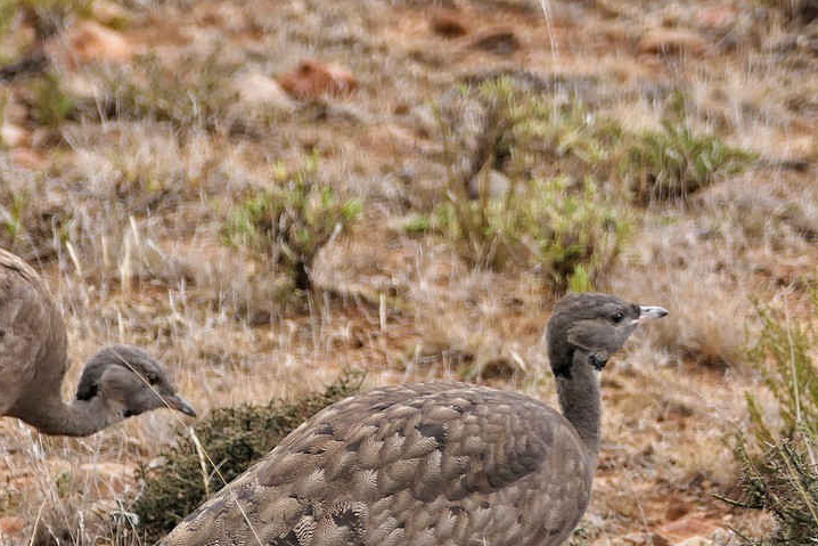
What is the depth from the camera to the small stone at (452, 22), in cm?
2773.4
